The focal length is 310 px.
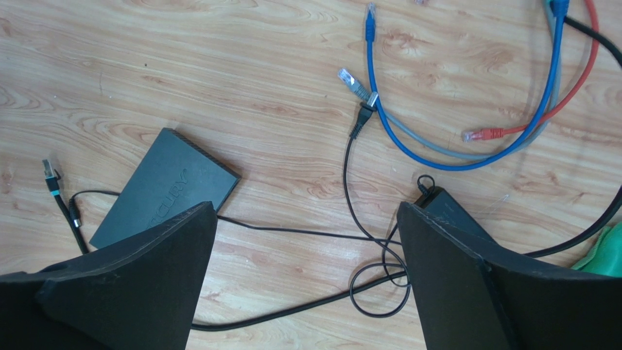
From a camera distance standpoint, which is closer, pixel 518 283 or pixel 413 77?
pixel 518 283

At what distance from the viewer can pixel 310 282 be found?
38.0 centimetres

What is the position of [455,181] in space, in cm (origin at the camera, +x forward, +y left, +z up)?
(37.3, -17.7, -0.8)

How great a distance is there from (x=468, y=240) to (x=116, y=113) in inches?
15.86

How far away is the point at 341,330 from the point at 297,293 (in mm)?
71

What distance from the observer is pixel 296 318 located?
0.382 metres

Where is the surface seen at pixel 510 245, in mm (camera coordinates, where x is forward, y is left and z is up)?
(376, -247, -86)

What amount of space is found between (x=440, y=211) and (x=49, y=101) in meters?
0.474

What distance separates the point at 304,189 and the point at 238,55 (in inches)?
6.96

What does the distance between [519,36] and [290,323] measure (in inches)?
17.26

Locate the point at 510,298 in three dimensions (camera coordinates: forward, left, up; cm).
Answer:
(6.6, -4.3, -2.6)

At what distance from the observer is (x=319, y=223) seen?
37.6 cm

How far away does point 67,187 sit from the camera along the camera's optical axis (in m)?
0.377

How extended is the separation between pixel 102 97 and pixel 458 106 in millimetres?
425

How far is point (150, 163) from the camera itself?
348mm

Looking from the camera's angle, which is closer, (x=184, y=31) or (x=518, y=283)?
(x=518, y=283)

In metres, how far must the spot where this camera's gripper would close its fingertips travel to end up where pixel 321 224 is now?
0.232

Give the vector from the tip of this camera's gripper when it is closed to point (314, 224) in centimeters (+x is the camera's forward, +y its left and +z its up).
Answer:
(22.7, -0.9, -4.3)

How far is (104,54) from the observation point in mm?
369

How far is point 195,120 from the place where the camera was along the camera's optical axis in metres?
0.372

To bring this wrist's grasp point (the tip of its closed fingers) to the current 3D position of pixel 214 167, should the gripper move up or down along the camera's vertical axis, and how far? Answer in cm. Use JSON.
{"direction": "up", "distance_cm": 2.5}

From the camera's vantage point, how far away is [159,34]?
1.204ft

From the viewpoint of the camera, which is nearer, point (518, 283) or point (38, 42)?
point (518, 283)

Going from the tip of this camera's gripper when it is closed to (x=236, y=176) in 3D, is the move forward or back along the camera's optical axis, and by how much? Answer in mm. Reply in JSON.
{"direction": "forward", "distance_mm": 201}

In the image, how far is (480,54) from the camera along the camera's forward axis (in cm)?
36.6
